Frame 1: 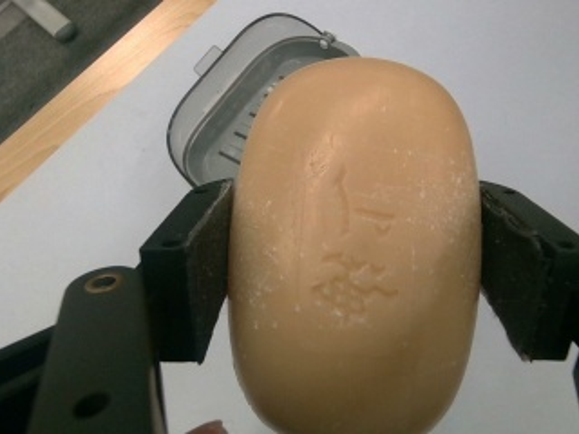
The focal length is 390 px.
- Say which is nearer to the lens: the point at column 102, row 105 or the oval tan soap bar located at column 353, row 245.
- The oval tan soap bar located at column 353, row 245
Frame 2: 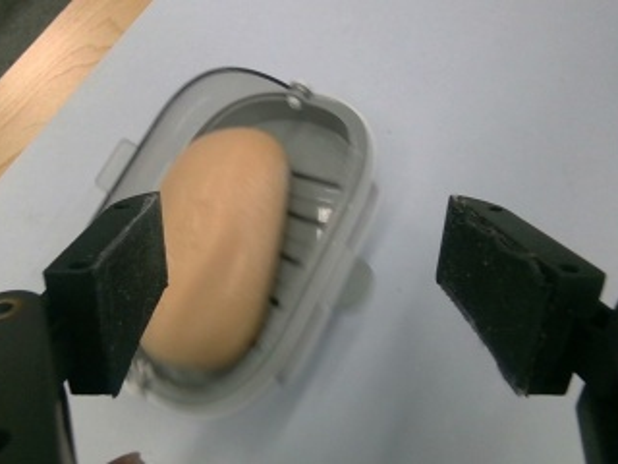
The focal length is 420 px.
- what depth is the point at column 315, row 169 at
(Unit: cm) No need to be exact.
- ~19 centimetres
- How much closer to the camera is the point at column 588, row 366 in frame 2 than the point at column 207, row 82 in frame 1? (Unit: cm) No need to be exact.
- 15 centimetres
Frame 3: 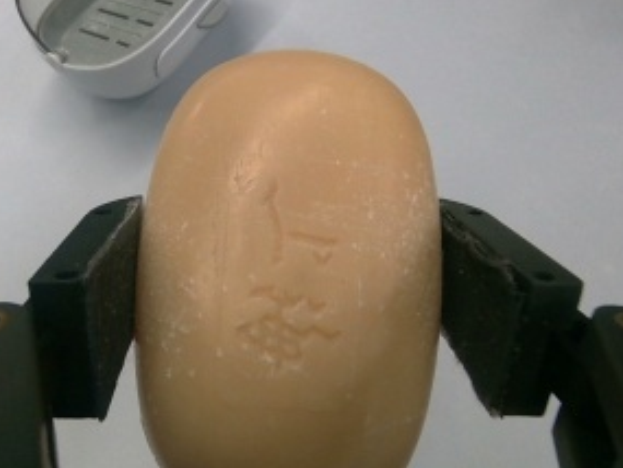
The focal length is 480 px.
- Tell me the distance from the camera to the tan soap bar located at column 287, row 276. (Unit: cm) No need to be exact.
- ~8 centimetres
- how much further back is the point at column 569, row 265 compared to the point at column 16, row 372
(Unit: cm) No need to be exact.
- ~19 centimetres
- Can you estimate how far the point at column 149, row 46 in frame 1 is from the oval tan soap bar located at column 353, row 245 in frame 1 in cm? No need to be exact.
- ~34 centimetres
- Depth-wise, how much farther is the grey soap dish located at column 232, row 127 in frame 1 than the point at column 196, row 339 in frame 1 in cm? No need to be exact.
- ~17 centimetres
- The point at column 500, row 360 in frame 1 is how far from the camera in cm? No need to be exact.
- ~21 centimetres
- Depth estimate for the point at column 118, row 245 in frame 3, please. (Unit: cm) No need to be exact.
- ~8 centimetres
